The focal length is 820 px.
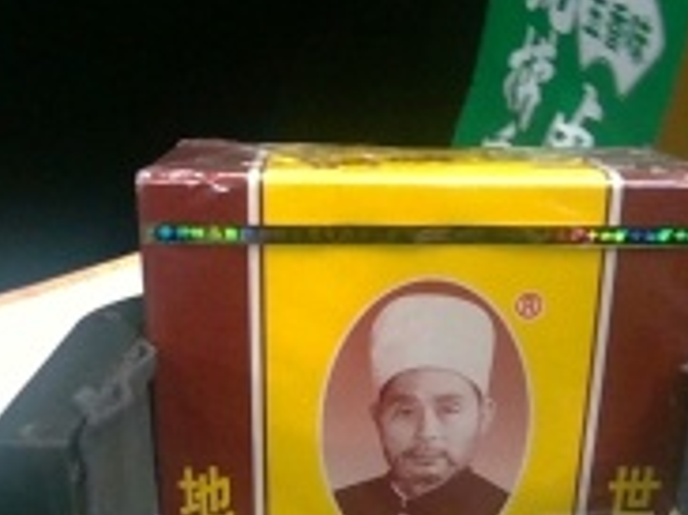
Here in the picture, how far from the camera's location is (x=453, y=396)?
0.283 feet

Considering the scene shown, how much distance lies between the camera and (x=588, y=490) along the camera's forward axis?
3.50 inches

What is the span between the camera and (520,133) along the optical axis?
21.9 cm

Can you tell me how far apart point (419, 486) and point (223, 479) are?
2.1 cm

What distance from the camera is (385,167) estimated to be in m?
0.082

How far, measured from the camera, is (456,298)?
8.4 centimetres

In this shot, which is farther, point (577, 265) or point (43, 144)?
point (43, 144)

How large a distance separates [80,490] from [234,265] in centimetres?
2.6

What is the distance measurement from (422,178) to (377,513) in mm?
37

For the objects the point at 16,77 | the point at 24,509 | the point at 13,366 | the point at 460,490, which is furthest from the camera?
the point at 16,77

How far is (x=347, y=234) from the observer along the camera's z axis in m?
0.082

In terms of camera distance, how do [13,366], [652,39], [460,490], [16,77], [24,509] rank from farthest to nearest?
[16,77] → [13,366] → [652,39] → [460,490] → [24,509]

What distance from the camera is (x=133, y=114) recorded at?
1.174 metres

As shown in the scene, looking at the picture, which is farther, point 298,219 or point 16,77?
point 16,77

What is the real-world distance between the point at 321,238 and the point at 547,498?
0.038 m

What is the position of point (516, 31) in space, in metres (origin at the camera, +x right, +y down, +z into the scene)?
(0.047, -0.061, 0.226)

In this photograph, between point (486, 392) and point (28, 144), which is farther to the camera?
point (28, 144)

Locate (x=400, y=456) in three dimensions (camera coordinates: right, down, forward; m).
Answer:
(0.006, 0.022, 0.088)

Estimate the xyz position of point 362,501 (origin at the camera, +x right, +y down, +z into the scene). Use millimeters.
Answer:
(2, 27, 89)

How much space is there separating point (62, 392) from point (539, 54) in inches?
6.69

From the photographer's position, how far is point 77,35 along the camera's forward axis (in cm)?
108.6

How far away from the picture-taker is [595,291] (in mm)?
84

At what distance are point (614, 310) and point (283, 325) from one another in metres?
0.034
